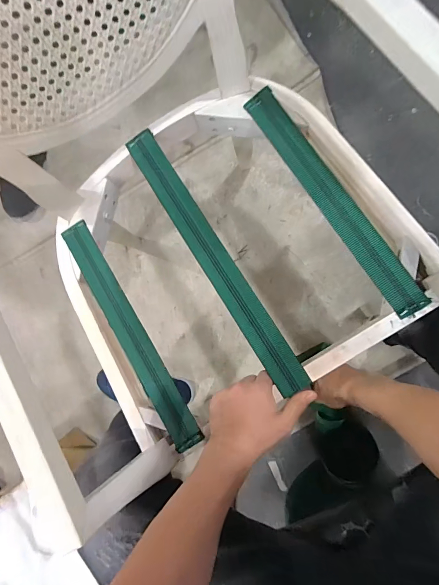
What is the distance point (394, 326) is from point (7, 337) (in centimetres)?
48.4

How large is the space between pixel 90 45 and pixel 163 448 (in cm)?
52.0

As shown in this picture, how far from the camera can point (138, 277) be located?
0.97 metres

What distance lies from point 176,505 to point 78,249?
15.98 inches

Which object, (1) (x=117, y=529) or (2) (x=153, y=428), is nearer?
(1) (x=117, y=529)

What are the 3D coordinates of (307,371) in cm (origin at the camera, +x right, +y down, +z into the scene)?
(12.4, 11.4, 47.4)

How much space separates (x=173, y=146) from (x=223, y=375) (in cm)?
66.3

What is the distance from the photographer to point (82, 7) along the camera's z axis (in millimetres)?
361

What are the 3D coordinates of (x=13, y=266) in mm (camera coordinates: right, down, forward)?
(-630, -77, 1018)

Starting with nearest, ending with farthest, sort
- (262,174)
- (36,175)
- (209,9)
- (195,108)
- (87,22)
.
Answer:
(87,22), (209,9), (36,175), (195,108), (262,174)

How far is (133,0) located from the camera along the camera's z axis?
377 mm

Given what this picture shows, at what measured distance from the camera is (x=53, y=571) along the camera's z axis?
70.3 cm

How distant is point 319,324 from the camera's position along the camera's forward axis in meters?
0.89

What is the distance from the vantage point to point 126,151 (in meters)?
0.56

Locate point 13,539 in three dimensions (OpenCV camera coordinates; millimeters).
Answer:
(-459, 551, 709)

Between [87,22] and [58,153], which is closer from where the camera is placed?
[87,22]

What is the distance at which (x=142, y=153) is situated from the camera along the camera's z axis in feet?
1.81

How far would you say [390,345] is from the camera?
816 mm

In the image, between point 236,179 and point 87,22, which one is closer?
point 87,22

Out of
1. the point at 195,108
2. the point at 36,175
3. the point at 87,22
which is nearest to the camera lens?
the point at 87,22

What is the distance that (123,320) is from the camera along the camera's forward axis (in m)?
0.53

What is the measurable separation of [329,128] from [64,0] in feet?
1.19

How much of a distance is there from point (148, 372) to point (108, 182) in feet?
1.06
